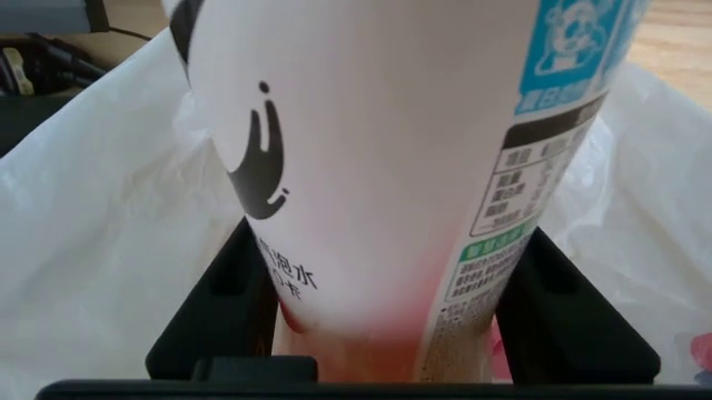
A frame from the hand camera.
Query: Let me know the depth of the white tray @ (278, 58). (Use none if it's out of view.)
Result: none
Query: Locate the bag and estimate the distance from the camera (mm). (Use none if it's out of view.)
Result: (99, 211), 107 mm
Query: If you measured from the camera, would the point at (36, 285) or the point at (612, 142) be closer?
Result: The point at (36, 285).
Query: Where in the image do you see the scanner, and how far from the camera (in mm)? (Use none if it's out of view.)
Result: none
